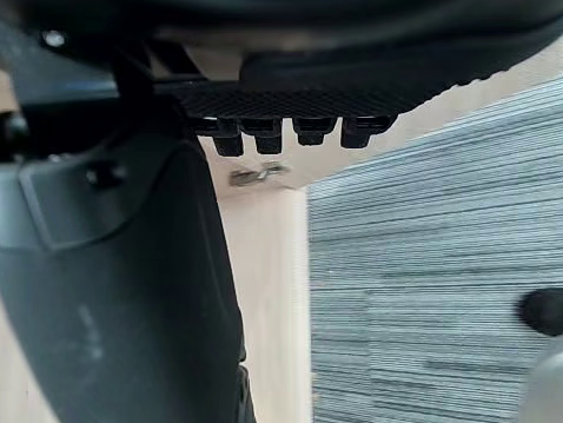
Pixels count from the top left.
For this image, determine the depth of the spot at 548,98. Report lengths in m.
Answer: 0.498 meters.
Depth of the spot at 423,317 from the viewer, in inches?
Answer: 21.7 inches.
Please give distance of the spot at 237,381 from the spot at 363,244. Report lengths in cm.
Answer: 57.1 centimeters.
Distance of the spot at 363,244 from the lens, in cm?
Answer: 62.8 centimeters.
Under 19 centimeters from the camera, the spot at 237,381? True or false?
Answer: True.
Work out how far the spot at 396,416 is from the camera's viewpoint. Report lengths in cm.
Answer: 55.3 centimeters.
